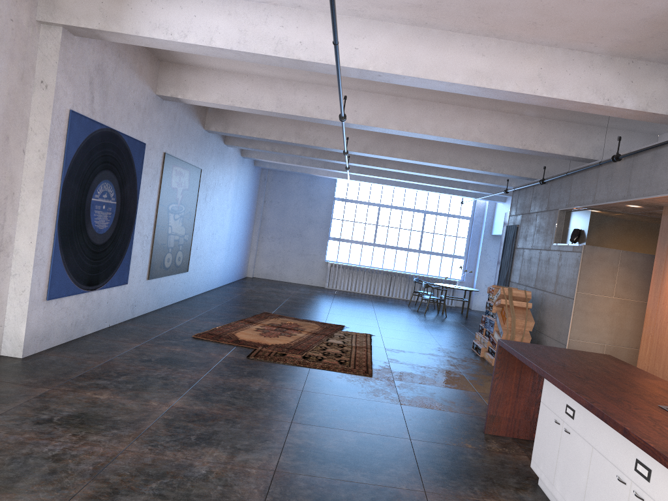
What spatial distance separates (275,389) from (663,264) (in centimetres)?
491

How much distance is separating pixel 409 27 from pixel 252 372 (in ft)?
13.9

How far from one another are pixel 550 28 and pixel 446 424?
3995 millimetres

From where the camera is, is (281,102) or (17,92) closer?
(17,92)

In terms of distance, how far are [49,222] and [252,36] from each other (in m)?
2.95

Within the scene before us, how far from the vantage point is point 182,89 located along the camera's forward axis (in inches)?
344

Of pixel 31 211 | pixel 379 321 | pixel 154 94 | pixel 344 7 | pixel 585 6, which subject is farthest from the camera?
pixel 379 321

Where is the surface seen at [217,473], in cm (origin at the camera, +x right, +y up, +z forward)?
(-98, -146, 402)

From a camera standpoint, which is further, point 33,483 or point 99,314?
point 99,314

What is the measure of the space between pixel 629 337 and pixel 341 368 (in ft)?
14.1

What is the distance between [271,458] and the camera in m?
4.42

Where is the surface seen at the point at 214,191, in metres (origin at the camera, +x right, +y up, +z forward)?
(-3.26, 1.63, 13.11)

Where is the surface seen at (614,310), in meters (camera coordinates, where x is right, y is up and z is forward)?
(3.75, -0.69, 8.46)

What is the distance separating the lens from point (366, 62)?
19.3 feet

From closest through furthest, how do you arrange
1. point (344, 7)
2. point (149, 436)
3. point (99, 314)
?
point (149, 436), point (344, 7), point (99, 314)

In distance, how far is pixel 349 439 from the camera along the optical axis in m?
5.08

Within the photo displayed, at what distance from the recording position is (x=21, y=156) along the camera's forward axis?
594 centimetres

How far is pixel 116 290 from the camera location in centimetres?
832

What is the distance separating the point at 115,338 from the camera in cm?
756

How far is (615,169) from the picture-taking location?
7711 millimetres

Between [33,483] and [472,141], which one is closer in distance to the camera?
[33,483]

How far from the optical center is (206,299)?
12413 millimetres

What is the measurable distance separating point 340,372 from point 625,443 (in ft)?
15.0
